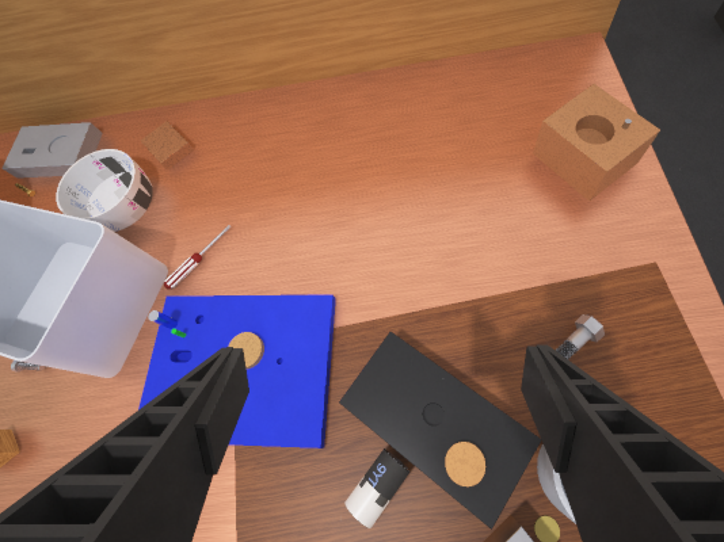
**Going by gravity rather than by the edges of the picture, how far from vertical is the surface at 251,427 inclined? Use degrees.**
90°

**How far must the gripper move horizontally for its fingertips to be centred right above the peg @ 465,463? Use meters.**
0.046 meters

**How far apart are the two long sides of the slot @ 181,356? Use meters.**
0.013 meters

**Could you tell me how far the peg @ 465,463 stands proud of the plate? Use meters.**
0.008 meters

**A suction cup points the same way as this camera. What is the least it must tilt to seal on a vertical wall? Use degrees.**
67°

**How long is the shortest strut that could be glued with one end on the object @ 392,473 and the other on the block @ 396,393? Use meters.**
0.007 meters

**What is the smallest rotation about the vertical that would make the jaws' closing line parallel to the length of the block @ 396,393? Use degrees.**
37°

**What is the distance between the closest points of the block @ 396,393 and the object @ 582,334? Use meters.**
0.071 meters

